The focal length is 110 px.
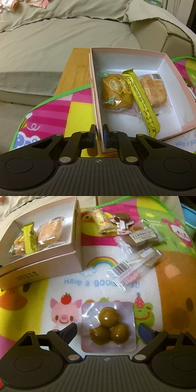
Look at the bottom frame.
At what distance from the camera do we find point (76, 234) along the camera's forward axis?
16.8 cm

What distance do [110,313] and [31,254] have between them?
13.7 cm

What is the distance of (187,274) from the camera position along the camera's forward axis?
16.8cm

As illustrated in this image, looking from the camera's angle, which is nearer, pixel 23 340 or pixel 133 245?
pixel 23 340

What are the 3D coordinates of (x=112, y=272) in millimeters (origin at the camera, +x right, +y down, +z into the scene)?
(23, -35, 185)

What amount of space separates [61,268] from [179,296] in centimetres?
20.2

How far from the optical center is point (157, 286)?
169 millimetres

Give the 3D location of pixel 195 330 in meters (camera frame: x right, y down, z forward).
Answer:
(0.166, 0.062, 0.129)

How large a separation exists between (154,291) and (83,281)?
11.8 centimetres

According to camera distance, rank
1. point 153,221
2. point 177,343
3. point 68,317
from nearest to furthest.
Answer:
1. point 177,343
2. point 68,317
3. point 153,221

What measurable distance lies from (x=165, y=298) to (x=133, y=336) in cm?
8.2

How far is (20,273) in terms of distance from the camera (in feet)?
0.521

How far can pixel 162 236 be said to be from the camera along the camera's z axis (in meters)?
0.195

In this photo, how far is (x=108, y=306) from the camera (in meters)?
0.159

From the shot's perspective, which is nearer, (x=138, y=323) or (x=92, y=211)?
(x=138, y=323)

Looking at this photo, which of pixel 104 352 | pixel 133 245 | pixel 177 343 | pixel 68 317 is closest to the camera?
pixel 177 343

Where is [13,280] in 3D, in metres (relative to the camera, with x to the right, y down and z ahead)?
(-0.164, -0.028, 0.171)

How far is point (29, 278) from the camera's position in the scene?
0.179m

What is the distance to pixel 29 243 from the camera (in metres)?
0.180

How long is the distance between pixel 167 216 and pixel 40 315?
432 mm

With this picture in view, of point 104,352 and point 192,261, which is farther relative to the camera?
point 192,261

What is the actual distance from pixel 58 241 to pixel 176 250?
0.816 ft

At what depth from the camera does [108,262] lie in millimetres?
193
